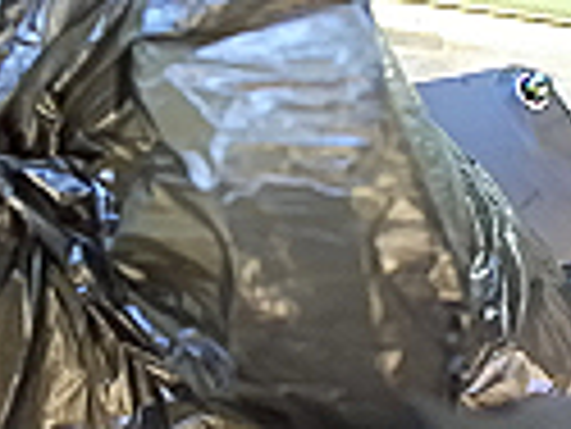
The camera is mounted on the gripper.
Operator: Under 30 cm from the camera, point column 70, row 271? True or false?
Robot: True.
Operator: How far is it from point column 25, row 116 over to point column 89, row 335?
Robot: 7.6 cm.
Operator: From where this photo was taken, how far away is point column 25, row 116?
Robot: 13.5 cm.
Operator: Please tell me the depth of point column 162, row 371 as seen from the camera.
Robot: 13.3 cm.
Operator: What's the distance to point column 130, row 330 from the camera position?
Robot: 13.2 cm.
